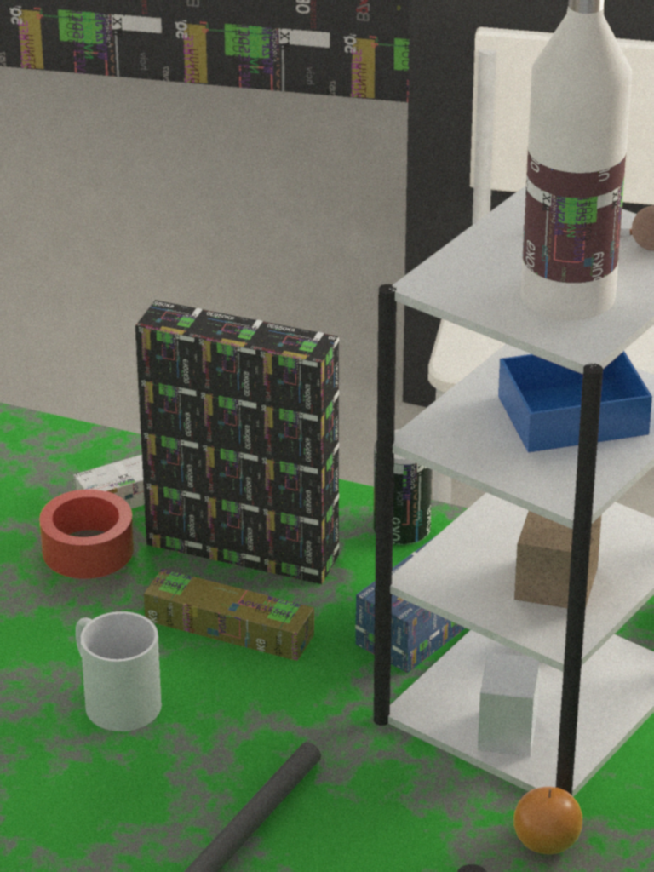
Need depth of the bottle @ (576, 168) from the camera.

roughly 7.6 ft

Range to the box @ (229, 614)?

roughly 9.3 ft

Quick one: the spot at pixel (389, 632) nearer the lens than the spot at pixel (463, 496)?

yes

